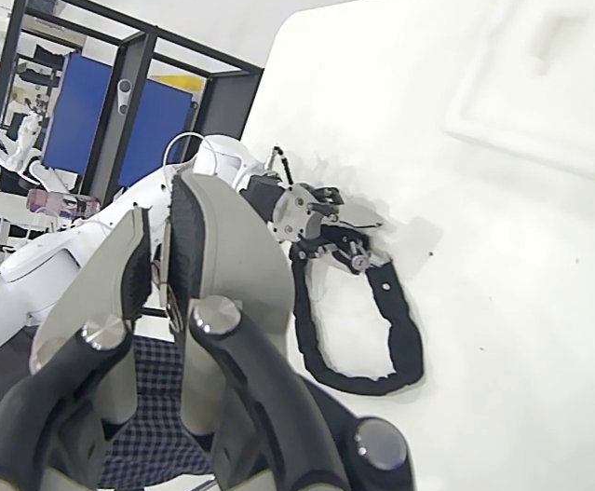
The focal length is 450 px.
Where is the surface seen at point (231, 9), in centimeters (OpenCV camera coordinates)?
(-40.8, -149.9, 275.1)

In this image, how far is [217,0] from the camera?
9.659ft

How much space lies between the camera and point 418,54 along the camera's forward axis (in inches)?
23.24

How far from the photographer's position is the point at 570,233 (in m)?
0.436

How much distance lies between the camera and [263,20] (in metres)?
2.401

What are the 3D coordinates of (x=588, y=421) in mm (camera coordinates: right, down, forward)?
(222, 137, 405)

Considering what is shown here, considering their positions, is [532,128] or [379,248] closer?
[532,128]

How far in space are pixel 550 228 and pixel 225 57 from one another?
40.35 inches

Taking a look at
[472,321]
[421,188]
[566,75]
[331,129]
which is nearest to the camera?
[566,75]

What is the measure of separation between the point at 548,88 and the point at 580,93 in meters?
0.027

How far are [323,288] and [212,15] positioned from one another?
2927mm

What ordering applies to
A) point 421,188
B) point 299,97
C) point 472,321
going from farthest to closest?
point 299,97, point 421,188, point 472,321

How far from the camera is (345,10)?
0.713 meters

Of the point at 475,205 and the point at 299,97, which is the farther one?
the point at 299,97

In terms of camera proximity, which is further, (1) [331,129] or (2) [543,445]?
(1) [331,129]

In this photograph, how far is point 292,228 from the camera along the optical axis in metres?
0.600

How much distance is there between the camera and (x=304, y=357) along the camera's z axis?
61.7 cm

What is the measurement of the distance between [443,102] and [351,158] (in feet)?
0.475

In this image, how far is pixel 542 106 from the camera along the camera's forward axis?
1.419 ft

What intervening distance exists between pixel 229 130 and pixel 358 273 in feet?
3.431

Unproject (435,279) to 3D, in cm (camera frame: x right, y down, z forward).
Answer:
(14.1, 3.8, 52.6)

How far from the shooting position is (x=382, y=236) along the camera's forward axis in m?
0.589

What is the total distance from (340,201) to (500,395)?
0.858 ft
